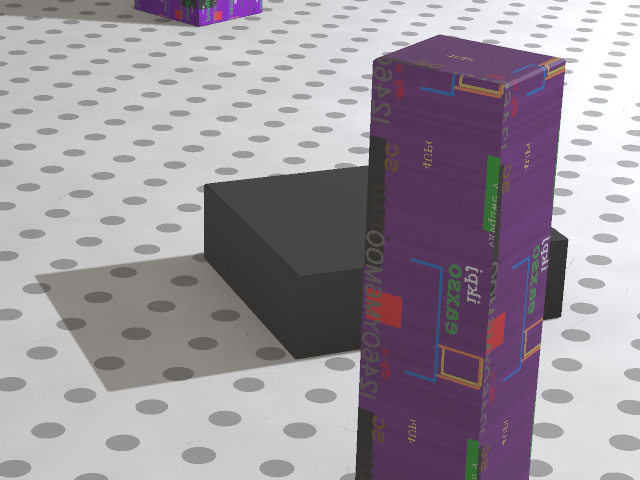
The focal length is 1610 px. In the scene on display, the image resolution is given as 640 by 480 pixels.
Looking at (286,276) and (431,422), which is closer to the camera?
(431,422)

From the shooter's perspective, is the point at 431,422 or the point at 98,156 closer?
the point at 431,422

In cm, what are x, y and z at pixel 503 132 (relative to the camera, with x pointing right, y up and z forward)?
(4.8, 2.8, 42.4)

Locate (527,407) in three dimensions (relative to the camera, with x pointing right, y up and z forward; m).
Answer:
(0.062, -0.050, 0.481)

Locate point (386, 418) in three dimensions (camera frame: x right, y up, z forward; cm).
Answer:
(2.0, -5.3, 47.5)

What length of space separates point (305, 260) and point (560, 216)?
0.222 metres

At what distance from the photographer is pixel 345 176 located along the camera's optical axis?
2.632 feet

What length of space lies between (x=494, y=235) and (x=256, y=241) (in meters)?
0.302

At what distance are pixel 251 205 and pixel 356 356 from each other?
10.0 centimetres

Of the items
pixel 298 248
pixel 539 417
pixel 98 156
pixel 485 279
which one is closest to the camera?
pixel 485 279

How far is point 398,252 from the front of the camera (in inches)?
17.88

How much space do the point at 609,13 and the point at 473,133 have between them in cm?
91.5

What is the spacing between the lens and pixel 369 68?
1.136 metres

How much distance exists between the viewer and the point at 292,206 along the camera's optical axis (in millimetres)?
761

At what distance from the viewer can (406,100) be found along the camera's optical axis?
17.22 inches

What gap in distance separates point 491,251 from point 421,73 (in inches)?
2.04

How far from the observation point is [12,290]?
0.760m

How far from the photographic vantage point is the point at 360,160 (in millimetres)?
950

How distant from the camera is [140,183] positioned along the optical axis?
2.960ft

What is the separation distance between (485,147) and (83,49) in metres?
0.772

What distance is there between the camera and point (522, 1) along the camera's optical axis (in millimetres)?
1339

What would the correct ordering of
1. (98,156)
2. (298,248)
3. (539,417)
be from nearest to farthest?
1. (539,417)
2. (298,248)
3. (98,156)

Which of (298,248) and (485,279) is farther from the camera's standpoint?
(298,248)
